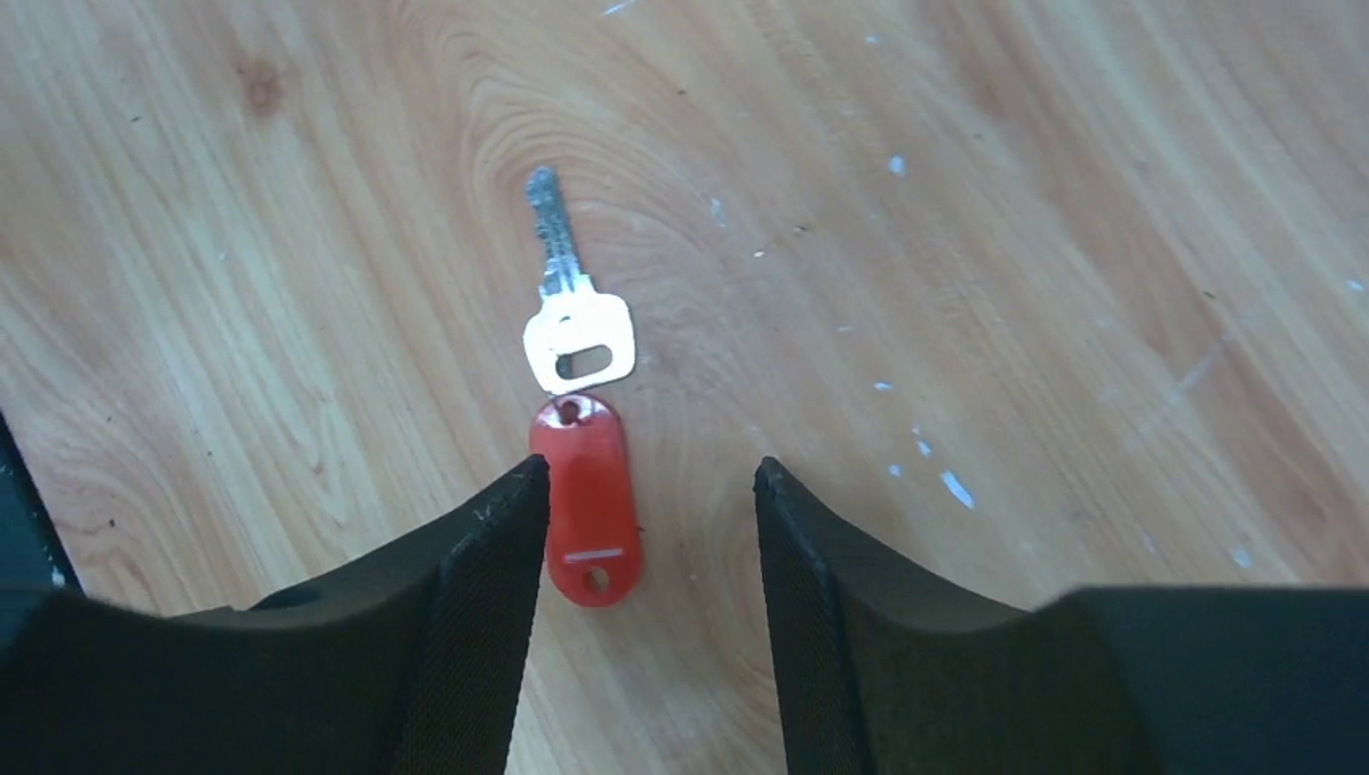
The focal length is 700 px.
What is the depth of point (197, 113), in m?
0.18
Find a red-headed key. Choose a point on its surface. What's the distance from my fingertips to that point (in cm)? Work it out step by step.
Where the fingertips would meet: at (650, 475), depth ≈ 14.9 cm
Red-headed key: at (577, 439), depth ≈ 15.8 cm
Forward = object depth - fingertip depth = 15.8 - 14.9 = 0.9 cm
Right of the fingertips ≈ -1.7 cm
Down from the fingertips ≈ -0.7 cm
Distance = √(forward² + right² + down²) = √(0.9² + (-1.7)² + (-0.7)²) = 2.0 cm
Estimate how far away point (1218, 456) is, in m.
0.14
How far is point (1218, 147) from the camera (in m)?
0.14
